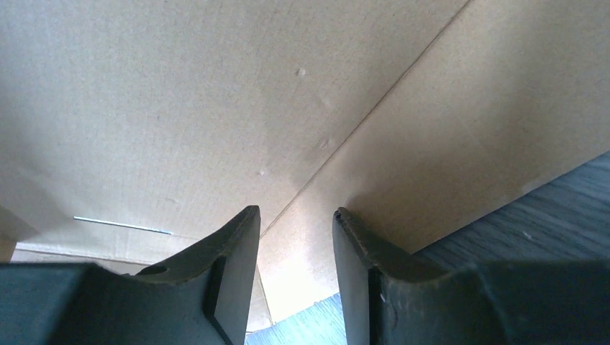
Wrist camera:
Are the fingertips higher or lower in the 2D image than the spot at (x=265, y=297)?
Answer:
higher
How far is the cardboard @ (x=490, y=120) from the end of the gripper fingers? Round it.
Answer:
9 cm
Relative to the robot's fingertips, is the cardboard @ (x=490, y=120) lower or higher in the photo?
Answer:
higher
